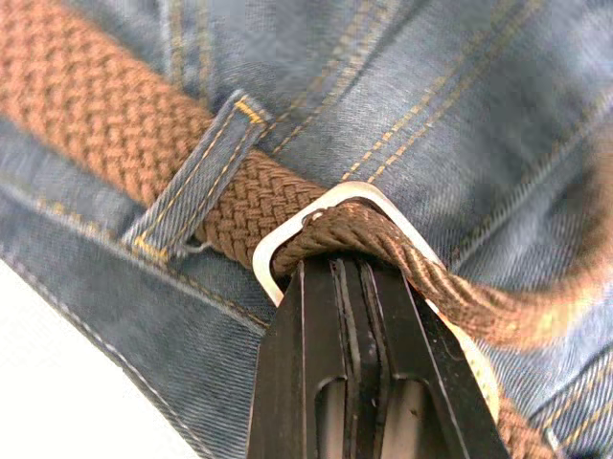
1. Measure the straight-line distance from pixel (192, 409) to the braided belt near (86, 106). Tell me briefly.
Between pixel (192, 409) and the braided belt near (86, 106), the distance is 0.086m.
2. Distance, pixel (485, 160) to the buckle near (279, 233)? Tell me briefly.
From pixel (485, 160) to the buckle near (279, 233) it is 0.068m.
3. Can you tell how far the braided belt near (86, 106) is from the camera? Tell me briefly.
The braided belt near (86, 106) has a depth from the camera of 0.096m.
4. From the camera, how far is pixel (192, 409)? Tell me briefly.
Seen from the camera, pixel (192, 409) lies at a depth of 0.104m.
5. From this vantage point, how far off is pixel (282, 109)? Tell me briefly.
Pixel (282, 109) sits 0.109m from the camera.
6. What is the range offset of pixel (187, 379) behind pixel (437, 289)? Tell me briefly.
Pixel (187, 379) is more remote from the camera than pixel (437, 289) by 0.032m.
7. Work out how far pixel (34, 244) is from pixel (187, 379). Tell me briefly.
The real-world distance between pixel (34, 244) and pixel (187, 379) is approximately 0.059m.
